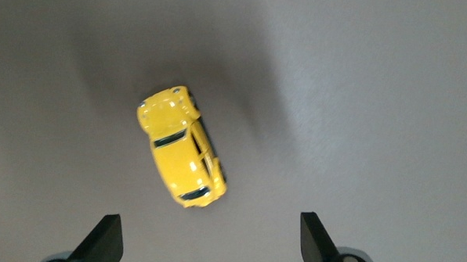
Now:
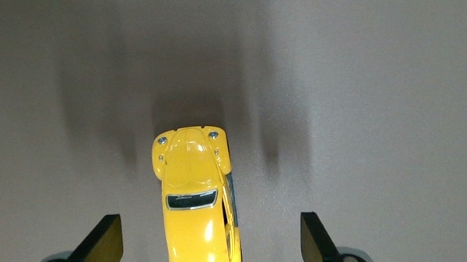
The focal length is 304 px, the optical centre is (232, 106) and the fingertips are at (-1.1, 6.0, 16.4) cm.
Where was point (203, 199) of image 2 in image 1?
[178, 136]
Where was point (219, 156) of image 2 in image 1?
[184, 105]
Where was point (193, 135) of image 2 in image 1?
[163, 95]
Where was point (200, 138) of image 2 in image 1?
[168, 96]
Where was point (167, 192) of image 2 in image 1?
[153, 139]
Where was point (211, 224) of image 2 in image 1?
[186, 151]
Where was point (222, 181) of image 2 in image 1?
[190, 122]
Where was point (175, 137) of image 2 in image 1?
[152, 100]
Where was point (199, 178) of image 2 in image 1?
[172, 123]
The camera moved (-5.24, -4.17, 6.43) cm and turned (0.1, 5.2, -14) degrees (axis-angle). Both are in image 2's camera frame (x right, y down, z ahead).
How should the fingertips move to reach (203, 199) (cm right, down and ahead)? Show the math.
Same point in image 1: (178, 136)
Lens distortion: small
Corrected for the turn = (178, 136) rotated by (-0.1, -5.2, 14) degrees = (143, 120)
Shift in y = 120 - 199 = -79 px
Pixels from centre = 120 - 106 = 14 px
Depth = (focal length * move down - pixels from centre * move ahead) / shift = (304 * (-4.17) - 14 * 6.43) / (-79) = (-1267.68 - 90.02) / (-79) = -1357.7 / (-79) = 17.2 cm
Right of the camera = (x - centre x) * depth / focal length = (203 - 232) * 17.2 / 304 = -1.6 cm
Down from the camera = (y - centre y) * depth / focal length = (199 - 106) * 17.2 / 304 = 5.3 cm
Offset = (right, down, depth) - fingertips = (-1.6, 5.3, 17.2) - (-1.1, 6.0, 16.4) = (-0.5, -0.7, 0.8) cm
Between the fingers? maybe
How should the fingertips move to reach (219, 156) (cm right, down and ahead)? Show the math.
Same point in image 1: (184, 105)
Lens distortion: small
Corrected for the turn = (184, 105) rotated by (-0.1, -5.2, 14) degrees = (157, 90)
Shift in y = 90 - 156 = -66 px
Pixels from centre = 90 - 106 = -16 px
Depth = (focal length * move down - pixels from centre * move ahead) / shift = (304 * (-4.17) - (-16) * 6.43) / (-66) = (-1267.68 - (-102.88)) / (-66) = -1164.8 / (-66) = 17.6 cm
Right of the camera = (x - centre x) * depth / focal length = (219 - 232) * 17.6 / 304 = -0.8 cm
Down from the camera = (y - centre y) * depth / focal length = (156 - 106) * 17.6 / 304 = 2.9 cm
Offset = (right, down, depth) - fingertips = (-0.8, 2.9, 17.6) - (-1.1, 6.0, 16.4) = (0.3, -3.1, 1.2) cm
Between the fingers? no
